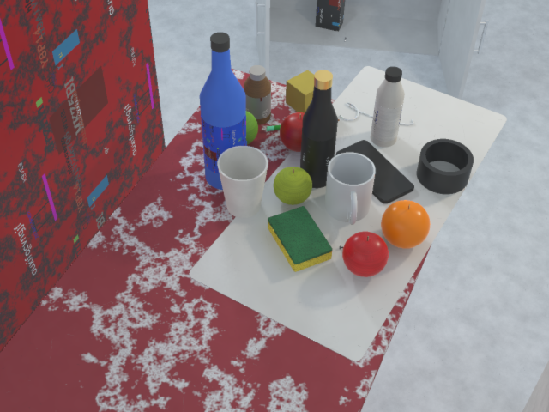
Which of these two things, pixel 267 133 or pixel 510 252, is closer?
pixel 267 133

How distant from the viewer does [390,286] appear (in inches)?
49.99

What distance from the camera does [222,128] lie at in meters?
1.30

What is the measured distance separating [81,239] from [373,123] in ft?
2.25

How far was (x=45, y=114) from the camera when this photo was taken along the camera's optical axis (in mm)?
1427

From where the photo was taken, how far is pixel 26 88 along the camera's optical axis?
1.35 metres

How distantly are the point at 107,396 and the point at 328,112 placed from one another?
567 mm

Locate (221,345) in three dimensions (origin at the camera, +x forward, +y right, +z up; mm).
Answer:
(1192, -80, -211)

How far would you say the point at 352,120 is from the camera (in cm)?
153.9

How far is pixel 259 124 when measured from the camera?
60.15 inches

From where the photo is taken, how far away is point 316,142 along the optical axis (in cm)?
133.3

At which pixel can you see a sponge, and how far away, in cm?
(299, 239), 130.0 cm

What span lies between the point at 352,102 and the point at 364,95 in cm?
3.2

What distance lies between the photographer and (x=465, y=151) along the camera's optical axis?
1415 millimetres

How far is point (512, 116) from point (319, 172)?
167.5 centimetres

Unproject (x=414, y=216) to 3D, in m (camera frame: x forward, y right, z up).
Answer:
(1.274, 0.227, -0.017)

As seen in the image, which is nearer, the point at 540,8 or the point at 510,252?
the point at 510,252

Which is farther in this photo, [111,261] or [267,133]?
[267,133]
